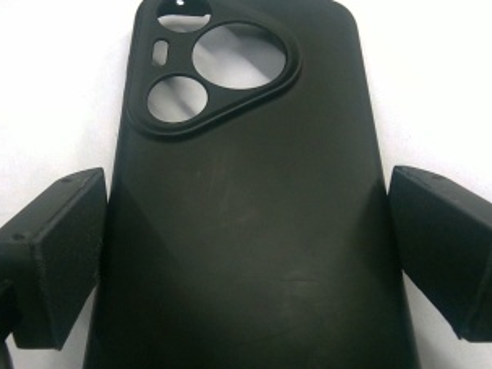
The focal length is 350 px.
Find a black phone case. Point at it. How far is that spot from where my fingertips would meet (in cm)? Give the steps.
Where the fingertips would meet: pixel (249, 215), depth ≈ 11.2 cm
Black phone case: pixel (252, 299), depth ≈ 7.7 cm
Ahead = object depth − fingertip depth = 7.7 − 11.2 = -3.5 cm
Right of the fingertips ≈ -0.2 cm
Down from the fingertips ≈ 1.6 cm
Distance = √(ahead² + right² + down²) = √((-3.5)² + (-0.2)² + 1.6²) = 3.9 cm
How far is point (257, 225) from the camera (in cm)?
8.4
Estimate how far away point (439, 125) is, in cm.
11.5
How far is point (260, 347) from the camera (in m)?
0.074
